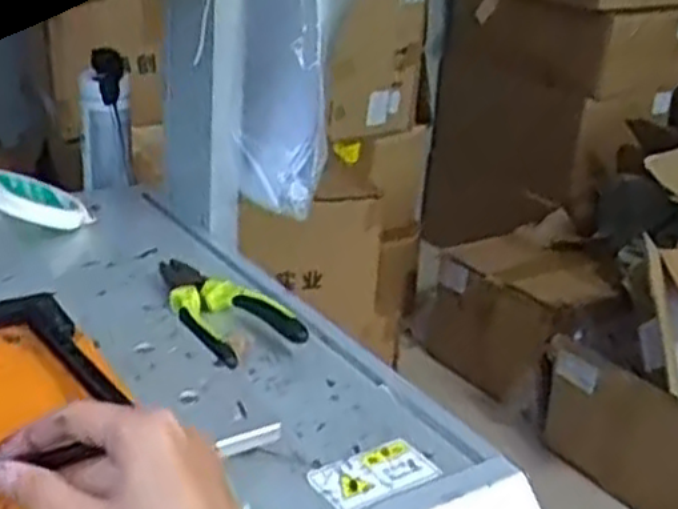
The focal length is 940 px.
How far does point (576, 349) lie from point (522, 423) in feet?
1.035

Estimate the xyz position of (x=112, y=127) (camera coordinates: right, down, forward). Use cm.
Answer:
(-21.9, -12.3, 91.0)

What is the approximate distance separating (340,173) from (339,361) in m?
1.128

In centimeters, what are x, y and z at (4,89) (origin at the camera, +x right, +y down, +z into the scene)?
(-79.8, -39.3, 225.2)

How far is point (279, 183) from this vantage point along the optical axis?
2.589 ft

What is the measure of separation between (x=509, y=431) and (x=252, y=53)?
1.621 meters

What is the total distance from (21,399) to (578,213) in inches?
100.93

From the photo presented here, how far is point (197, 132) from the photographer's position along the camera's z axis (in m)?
0.817

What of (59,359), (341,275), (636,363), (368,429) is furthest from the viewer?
(636,363)

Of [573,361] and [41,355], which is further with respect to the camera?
[573,361]

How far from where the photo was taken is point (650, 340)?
195.0cm

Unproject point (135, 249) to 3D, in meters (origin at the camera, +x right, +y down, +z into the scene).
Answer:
(-0.173, -0.004, 0.798)

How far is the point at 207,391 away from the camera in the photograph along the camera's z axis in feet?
1.664

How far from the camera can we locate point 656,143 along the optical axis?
2.459 meters

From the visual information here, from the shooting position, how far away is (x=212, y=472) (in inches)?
14.95

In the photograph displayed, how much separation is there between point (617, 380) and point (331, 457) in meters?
1.405

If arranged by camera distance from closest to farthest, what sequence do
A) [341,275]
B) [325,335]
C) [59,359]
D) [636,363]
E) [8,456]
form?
[8,456], [59,359], [325,335], [341,275], [636,363]

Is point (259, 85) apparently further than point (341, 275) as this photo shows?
No

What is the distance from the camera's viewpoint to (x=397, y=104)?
2.203 m

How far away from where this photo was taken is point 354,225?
5.820 ft

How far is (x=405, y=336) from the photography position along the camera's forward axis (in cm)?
255.8

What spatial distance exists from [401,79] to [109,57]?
51.85 inches

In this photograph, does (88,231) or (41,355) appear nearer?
(41,355)
